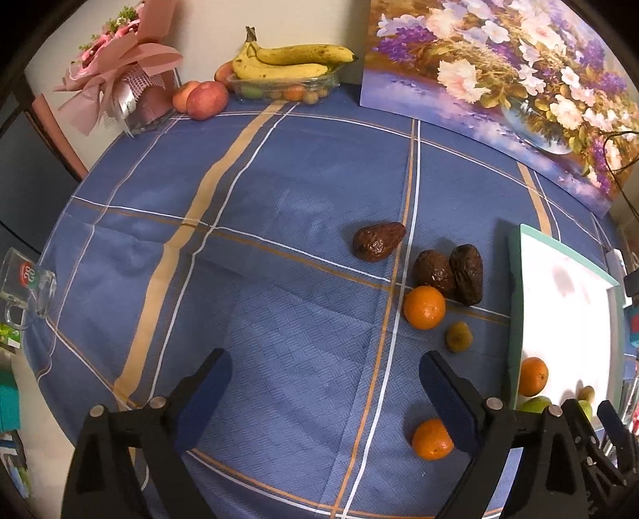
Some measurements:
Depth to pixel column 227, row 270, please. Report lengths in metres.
The camera is 0.218 metres from pixel column 227, row 270.
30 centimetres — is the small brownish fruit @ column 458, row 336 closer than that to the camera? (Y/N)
Y
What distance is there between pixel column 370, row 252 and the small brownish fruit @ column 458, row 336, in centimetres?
~10.5 centimetres
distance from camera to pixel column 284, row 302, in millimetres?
About 207 millimetres from the camera.
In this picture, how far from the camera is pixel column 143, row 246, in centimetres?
It's roughly 22.9 centimetres from the lens.
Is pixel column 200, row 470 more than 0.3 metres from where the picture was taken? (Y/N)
N
